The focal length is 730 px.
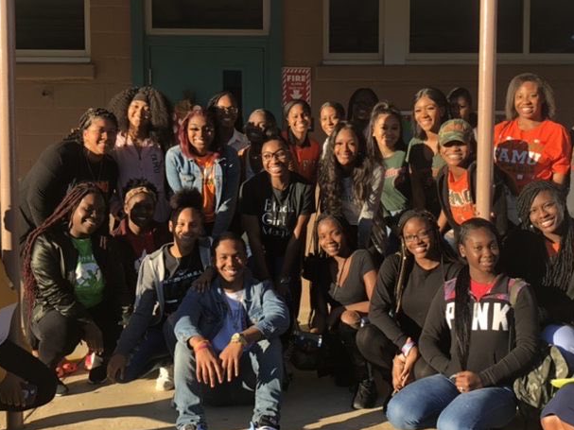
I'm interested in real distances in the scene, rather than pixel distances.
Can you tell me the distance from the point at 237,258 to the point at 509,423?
1.62 m

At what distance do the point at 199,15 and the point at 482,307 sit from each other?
4.31 metres

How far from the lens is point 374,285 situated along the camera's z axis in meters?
4.10

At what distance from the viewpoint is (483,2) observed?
12.9ft

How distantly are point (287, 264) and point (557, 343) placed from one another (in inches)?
67.5

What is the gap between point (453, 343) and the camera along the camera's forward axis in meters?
3.64

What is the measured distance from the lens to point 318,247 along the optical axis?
460cm

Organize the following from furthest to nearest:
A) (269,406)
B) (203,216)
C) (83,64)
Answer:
(83,64) > (203,216) > (269,406)

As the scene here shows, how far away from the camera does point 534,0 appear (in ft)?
22.9

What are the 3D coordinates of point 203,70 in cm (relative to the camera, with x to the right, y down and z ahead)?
(-76, -133, 674)

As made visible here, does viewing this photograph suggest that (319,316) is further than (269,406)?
Yes

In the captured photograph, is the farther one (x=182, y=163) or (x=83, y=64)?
(x=83, y=64)

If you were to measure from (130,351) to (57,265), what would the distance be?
68cm

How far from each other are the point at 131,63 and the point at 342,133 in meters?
2.95

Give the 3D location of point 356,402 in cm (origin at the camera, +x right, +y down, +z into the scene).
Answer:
(39, 105, 406)

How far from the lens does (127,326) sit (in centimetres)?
410

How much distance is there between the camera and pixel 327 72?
21.9 ft

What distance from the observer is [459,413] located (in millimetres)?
3361

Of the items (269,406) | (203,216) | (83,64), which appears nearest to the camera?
(269,406)

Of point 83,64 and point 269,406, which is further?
point 83,64

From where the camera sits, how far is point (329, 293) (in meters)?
4.52

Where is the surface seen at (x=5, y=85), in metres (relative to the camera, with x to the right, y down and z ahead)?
(-1.46, -0.67, 3.83)

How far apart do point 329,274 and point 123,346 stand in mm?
1326
